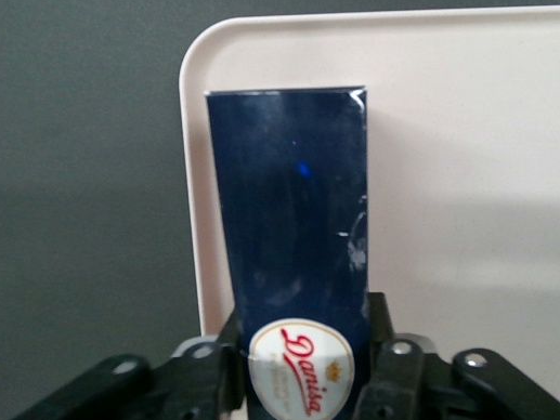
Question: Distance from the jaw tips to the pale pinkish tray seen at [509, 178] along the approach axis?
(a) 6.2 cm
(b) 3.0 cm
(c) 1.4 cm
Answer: a

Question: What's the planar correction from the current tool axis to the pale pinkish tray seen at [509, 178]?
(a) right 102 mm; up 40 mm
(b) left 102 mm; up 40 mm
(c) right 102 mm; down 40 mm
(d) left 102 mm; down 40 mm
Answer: a

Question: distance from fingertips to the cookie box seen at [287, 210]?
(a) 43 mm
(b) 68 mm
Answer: b

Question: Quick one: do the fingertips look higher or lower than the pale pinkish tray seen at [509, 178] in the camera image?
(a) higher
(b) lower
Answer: b

